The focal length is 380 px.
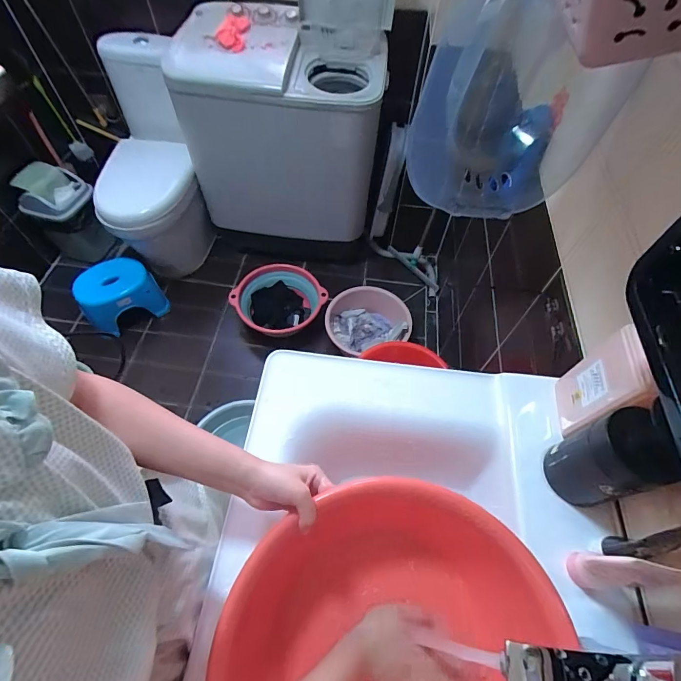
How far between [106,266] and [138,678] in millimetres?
1648

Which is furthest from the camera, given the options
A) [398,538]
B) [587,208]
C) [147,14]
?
[147,14]

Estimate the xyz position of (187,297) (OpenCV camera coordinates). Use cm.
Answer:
(-73.2, -20.7, 179.8)

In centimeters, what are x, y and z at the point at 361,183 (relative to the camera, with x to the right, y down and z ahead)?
(9.1, -69.0, 165.2)

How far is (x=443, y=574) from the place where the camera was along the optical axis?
19.87 inches

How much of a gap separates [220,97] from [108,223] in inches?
25.83

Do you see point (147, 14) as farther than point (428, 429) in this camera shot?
Yes

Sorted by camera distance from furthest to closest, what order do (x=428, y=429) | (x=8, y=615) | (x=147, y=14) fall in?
(x=147, y=14), (x=428, y=429), (x=8, y=615)

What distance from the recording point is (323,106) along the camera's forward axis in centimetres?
124.5

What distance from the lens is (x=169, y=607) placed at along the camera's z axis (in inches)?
14.96

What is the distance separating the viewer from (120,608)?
0.287m

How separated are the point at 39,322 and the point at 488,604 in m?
0.608

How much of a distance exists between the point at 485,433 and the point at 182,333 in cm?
146.4

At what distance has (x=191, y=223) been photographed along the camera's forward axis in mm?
1599

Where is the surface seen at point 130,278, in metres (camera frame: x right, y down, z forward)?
(-0.871, -0.257, 1.562)

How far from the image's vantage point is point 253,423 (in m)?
0.580

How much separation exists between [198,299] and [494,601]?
1.659m

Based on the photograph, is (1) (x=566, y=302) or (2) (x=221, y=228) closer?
(1) (x=566, y=302)

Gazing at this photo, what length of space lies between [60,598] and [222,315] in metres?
1.588

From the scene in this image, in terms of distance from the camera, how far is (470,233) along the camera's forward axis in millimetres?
1642

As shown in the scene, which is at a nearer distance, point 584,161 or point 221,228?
point 584,161

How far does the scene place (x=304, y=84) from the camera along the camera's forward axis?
1.412m

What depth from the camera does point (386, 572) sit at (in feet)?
1.655
